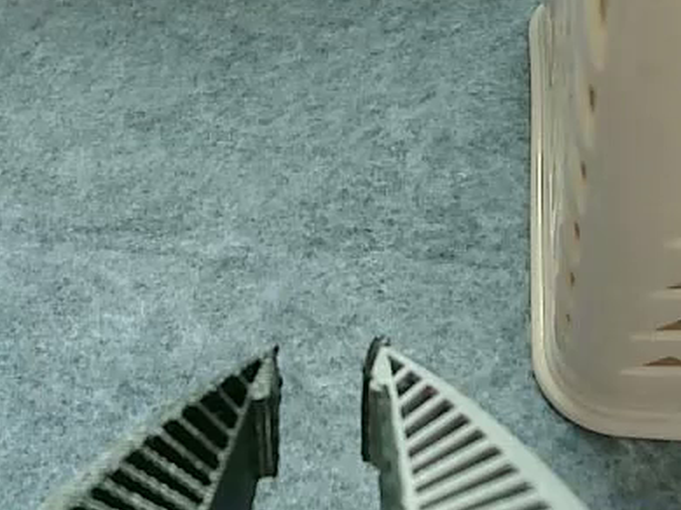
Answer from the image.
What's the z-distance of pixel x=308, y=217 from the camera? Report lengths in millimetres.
228 millimetres

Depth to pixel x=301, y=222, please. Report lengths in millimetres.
227 millimetres

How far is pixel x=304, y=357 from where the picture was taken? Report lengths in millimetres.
204 millimetres

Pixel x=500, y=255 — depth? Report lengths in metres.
0.21 metres

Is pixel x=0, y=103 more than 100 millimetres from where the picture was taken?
yes

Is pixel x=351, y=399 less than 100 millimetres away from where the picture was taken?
no

